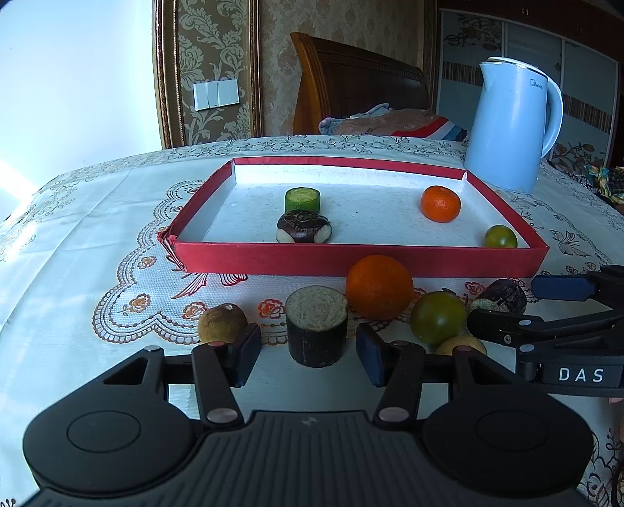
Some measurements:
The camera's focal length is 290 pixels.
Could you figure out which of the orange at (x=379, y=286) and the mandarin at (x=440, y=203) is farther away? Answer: mandarin
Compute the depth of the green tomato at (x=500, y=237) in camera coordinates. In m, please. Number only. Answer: 0.218
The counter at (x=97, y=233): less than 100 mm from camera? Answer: no
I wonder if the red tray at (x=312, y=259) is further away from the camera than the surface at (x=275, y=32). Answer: no
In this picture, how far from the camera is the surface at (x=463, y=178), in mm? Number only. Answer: 348
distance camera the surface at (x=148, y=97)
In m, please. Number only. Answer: 0.643
